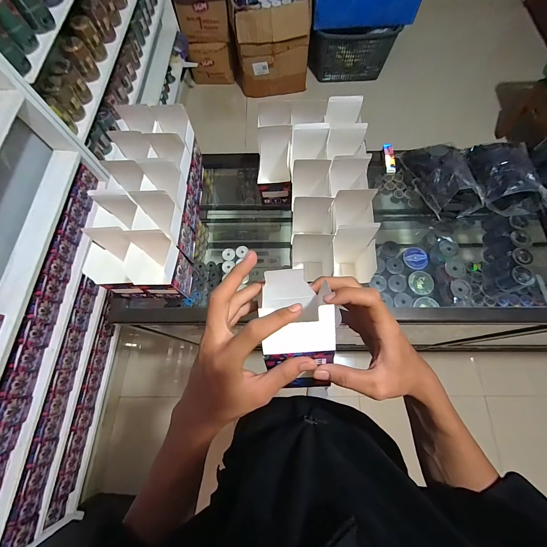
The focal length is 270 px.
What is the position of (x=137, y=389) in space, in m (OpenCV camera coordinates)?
(-0.721, 0.616, 1.426)

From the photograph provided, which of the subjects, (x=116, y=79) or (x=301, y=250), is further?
(x=116, y=79)

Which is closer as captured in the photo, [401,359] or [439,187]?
[401,359]

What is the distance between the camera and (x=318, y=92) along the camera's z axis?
6.773 ft

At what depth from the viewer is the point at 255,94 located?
2.041 m

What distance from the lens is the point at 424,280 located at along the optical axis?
0.789 m

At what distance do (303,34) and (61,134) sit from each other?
1.530 m

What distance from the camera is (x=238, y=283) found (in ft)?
0.828

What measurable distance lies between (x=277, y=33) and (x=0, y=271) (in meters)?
1.838

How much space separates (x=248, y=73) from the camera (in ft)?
6.003

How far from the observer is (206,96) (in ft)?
6.915

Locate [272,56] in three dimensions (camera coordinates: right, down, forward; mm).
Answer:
(-7, -1391, 1726)

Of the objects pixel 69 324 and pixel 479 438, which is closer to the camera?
pixel 69 324

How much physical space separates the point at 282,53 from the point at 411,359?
2.080m

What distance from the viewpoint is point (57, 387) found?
905 mm

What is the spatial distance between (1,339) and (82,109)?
0.797 metres

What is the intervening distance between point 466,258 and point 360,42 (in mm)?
1596

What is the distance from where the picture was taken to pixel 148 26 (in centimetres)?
135.3

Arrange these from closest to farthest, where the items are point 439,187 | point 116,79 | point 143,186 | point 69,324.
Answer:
point 143,186, point 439,187, point 69,324, point 116,79

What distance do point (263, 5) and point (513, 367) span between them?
8.194 feet

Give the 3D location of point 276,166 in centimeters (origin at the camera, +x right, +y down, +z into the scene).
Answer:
(0.8, -24.9, 62.7)

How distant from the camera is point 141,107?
1.883ft

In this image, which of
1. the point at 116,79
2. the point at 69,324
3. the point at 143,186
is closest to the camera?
the point at 143,186
